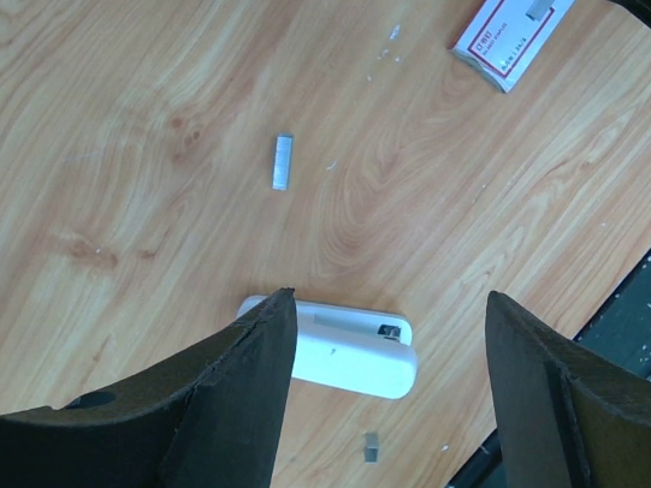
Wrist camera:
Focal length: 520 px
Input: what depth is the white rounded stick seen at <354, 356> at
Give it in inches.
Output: about 11.0 inches
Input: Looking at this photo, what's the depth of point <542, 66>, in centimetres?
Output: about 27.7 centimetres
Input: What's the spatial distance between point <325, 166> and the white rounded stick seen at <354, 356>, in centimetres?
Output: about 10.7 centimetres
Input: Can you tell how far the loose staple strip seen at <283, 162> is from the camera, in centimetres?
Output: about 28.4 centimetres
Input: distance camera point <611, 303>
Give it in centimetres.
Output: about 32.3 centimetres
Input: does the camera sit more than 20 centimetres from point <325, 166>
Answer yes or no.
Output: yes
